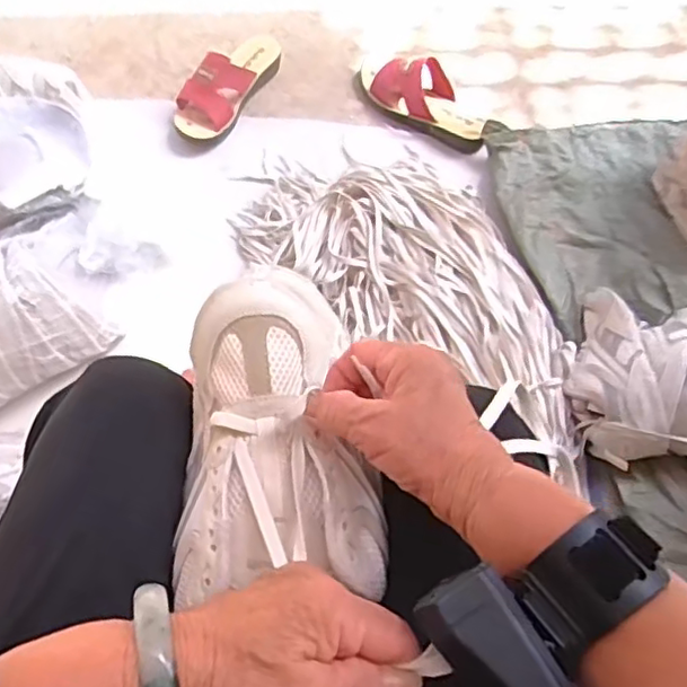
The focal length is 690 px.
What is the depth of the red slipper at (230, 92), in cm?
106.5
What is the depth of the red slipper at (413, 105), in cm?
106.0
